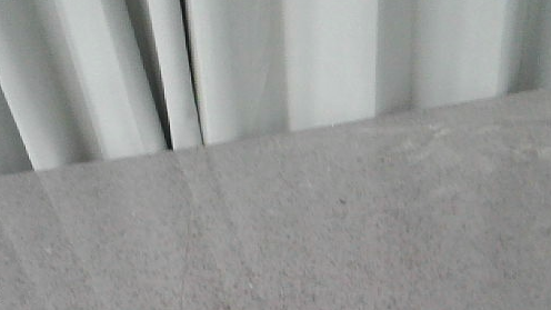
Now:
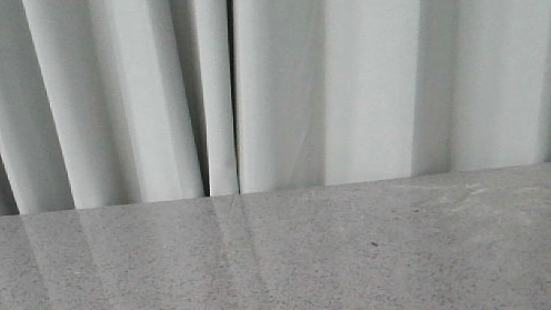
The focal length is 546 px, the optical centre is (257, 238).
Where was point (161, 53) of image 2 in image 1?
[106, 1]
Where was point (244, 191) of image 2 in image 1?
[208, 142]
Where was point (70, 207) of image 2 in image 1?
[28, 168]
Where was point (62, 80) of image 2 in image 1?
[0, 36]
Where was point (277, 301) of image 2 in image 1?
[252, 274]
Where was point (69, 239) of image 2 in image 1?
[33, 209]
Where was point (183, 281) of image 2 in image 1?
[158, 255]
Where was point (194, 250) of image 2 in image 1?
[165, 217]
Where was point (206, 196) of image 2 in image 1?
[168, 149]
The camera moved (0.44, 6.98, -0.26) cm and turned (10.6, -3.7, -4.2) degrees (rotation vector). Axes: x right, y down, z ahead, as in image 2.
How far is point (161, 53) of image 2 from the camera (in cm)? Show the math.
Same point in image 1: (106, 1)
Lens distortion: small
With the camera's turn undone = (106, 1) rotated by (-10.6, 3.7, 4.2) degrees = (164, 107)
Disparity in y = 107 − 53 = 54 px
Pixels from centre = 107 − 238 = -131 px
Depth = (focal length × move down − pixels from centre × move ahead) / disparity = (546 × 6.98 − (-131) × (-0.26)) / 54 = (3811.08 − 34.06) / 54 = 3777.02 / 54 = 69.9 cm
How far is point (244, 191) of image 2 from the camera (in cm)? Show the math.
Same point in image 1: (208, 142)
Lens distortion: small
With the camera's turn undone = (208, 142) rotated by (-10.6, 3.7, 4.2) degrees = (247, 242)
Disparity in y = 242 − 191 = 51 px
Pixels from centre = 242 − 238 = 4 px
Depth = (focal length × move down − pixels from centre × move ahead) / disparity = (546 × 6.98 − 4 × (-0.26)) / 51 = (3811.08 − (-1.04)) / 51 = 3812.12 / 51 = 74.7 cm
